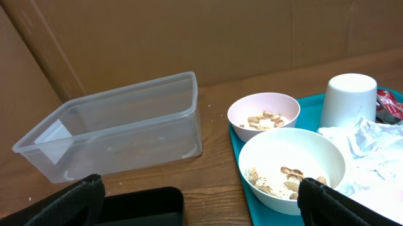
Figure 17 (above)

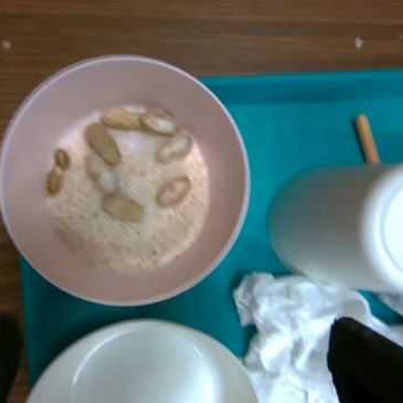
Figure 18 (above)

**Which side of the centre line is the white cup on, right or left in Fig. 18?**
right

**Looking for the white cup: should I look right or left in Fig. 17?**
right

